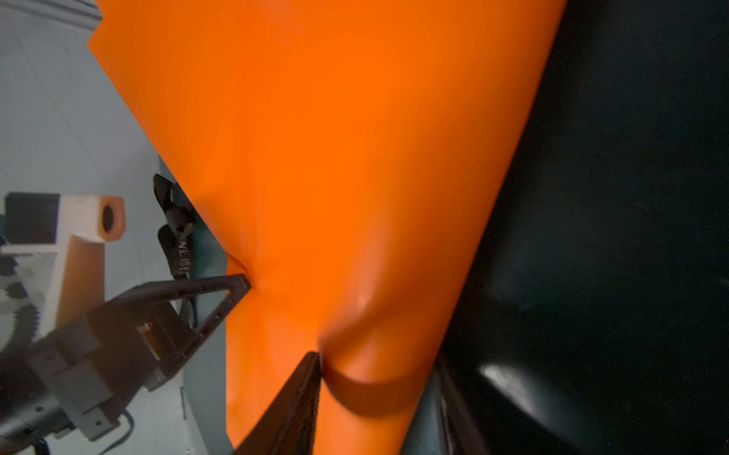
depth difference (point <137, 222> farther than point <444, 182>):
47.4 centimetres
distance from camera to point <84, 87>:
47.8 centimetres
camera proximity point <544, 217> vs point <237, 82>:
point <544, 217>
